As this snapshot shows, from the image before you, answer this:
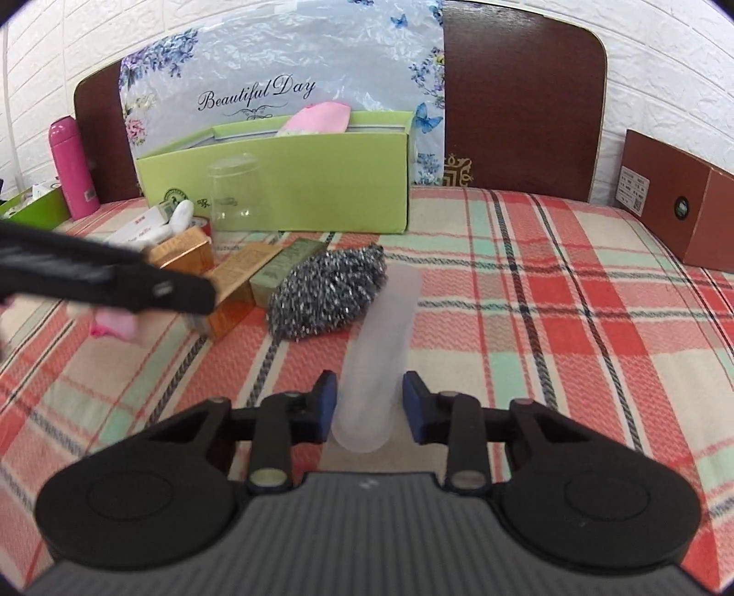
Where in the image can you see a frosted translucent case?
(382, 353)

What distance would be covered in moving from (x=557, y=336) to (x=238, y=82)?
1.481 feet

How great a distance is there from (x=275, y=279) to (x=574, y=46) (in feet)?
1.41

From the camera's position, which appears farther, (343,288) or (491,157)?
(491,157)

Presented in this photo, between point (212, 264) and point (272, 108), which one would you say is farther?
point (272, 108)

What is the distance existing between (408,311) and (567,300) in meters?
0.12

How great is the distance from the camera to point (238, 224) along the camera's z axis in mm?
272

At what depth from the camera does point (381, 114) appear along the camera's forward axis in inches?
14.29

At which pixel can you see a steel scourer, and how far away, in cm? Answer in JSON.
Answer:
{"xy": [328, 294], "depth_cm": 19.0}

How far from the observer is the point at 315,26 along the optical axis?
1.015 ft

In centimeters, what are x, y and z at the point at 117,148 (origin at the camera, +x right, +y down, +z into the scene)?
(-42.9, -25.5, 42.7)

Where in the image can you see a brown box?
(678, 197)

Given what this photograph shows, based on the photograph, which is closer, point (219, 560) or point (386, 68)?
point (219, 560)

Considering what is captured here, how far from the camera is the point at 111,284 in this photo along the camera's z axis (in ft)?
0.24

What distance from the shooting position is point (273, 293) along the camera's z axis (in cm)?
20.3

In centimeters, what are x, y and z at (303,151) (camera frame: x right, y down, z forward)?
(-5.2, -11.6, 25.3)

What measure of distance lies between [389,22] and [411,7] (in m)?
0.03

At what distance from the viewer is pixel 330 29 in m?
0.31

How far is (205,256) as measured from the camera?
251mm

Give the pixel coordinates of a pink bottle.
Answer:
[71, 168]

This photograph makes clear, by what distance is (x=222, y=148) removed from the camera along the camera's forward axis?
259 millimetres
